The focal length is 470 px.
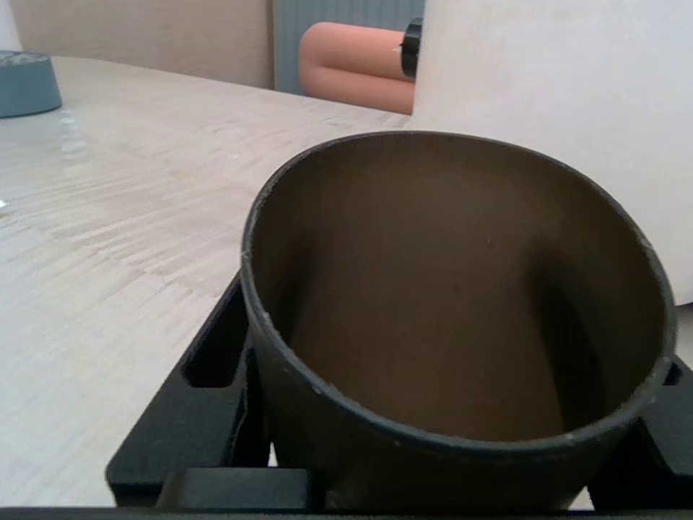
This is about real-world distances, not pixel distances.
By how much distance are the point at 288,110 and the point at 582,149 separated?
0.50m

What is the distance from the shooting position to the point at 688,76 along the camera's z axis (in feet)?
0.67

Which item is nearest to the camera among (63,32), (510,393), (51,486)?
(510,393)

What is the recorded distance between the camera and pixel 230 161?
1.575 ft

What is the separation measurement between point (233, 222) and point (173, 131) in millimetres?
244

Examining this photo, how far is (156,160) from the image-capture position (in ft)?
1.55

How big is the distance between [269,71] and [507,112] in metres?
1.39

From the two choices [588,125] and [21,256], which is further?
[21,256]

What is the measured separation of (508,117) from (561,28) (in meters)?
0.04

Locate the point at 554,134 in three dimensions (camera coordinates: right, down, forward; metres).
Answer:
(0.103, -0.062, 0.228)

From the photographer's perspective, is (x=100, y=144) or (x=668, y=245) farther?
(x=100, y=144)

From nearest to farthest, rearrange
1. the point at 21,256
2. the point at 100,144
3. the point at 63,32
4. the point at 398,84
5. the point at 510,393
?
the point at 510,393 → the point at 21,256 → the point at 100,144 → the point at 63,32 → the point at 398,84

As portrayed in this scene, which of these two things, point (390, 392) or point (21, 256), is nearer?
point (390, 392)

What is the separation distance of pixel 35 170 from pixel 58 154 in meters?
0.04

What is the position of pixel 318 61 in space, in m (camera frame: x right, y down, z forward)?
(-0.078, -0.576, 1.383)

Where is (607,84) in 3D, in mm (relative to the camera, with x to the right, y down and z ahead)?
(120, -80, 210)

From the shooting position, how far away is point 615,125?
216 mm

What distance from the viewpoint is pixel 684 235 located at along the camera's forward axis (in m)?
0.24

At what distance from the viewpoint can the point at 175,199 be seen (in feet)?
1.31

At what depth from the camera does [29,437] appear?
0.634 ft

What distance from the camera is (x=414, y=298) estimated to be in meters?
0.14

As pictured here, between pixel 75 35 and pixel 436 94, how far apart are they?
1.00m

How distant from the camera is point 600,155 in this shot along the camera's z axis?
0.732 ft
